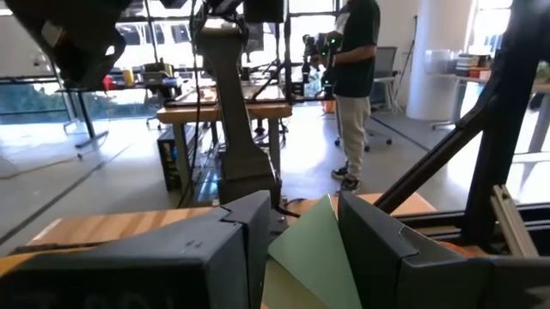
What's the camera's distance to the point at column 329, row 172 in m? Round it. Answer: 2.7m
Quick one: depth of the point at column 89, row 209 in m? Round it. Answer: 2.2m
Is the point at column 449, row 251 more in the foreground than the point at column 452, row 169? Write 1 for yes and 0 for no. Answer: 1
Less than 0.07m from the camera: is that where the point at column 351, row 203 is? Write 1 for yes and 0 for no. Answer: 0
What's the distance from my viewpoint to the point at column 17, row 199 in m? Round it. Answer: 2.4m
From this vantage point, how far off is the point at column 356, row 178 in m? Round it. Answer: 2.4m
